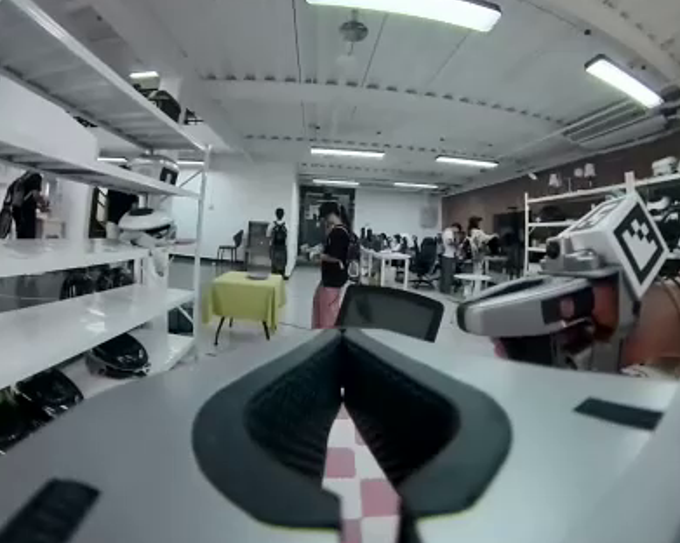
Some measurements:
Need depth of the spot at pixel (x=333, y=152) from the camera. (Unit: cm) Tell me briefly. That's 383 centimetres.
Distance between the spot at pixel (x=333, y=152) and the spot at pixel (x=260, y=86) please
(Unit: cm) Tell me briefly. roughly 163 centimetres
What is the direct line distance between the spot at pixel (x=192, y=58) and the spot at pixel (x=305, y=75), in cm? Tell me briefly. roughly 126 centimetres
